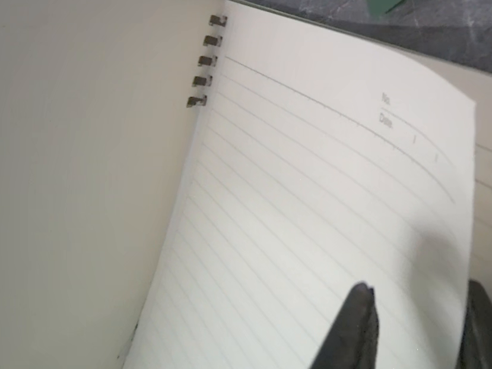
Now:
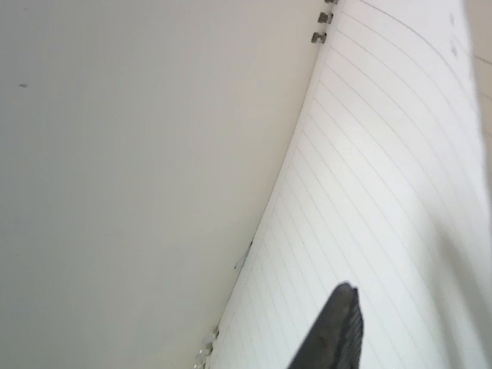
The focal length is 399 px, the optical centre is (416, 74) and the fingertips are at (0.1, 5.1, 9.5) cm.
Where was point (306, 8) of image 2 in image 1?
[179, 75]
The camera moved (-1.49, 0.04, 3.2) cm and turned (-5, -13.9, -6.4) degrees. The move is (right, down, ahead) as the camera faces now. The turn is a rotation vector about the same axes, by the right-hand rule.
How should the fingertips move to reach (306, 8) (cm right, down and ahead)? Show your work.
In image 1: (179, 75)
Lens distortion: small, but non-square pixels can throw off triangulation
Estimated depth ≈ 17.4 cm
Right of the camera ≈ -4.8 cm
Down from the camera ≈ -2.7 cm
Offset = (right, down, depth) - fingertips = (-4.8, -2.7, 17.4) - (0.1, 5.1, 9.5) = (-4.9, -7.8, 7.9) cm
Between the fingers? no
